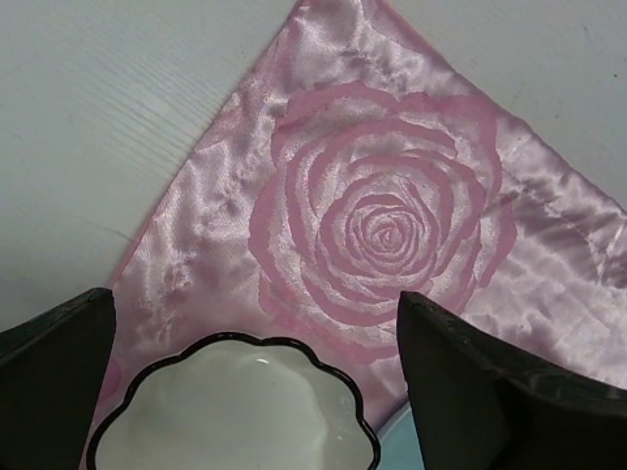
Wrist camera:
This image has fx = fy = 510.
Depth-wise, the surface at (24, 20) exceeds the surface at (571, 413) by 16.7 cm.
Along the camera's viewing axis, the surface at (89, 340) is 12.4 cm out.
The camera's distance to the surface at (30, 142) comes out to 23.6 cm.
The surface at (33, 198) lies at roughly 23.7 cm from the camera.
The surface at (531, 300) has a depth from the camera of 33.1 cm.
